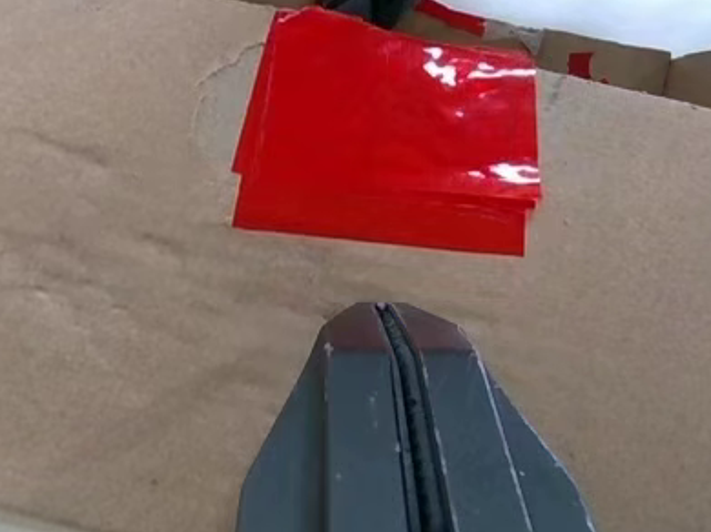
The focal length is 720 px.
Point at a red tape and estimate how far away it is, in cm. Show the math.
Location: (380, 137)
Edge pixels: (247, 115), (536, 144)
Size in the image = √((536 - 247)² + (144 - 115)²) = 290 px
Physical size ≈ 4.8 cm
Depth = focal length × physical size / size in the image = 720 × 4.8 / 290 = 11.9 cm
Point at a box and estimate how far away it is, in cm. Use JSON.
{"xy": [35, 332], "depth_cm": 9.9}
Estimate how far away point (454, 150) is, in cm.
11.8
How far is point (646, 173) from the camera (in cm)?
12.0
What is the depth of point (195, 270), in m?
0.105
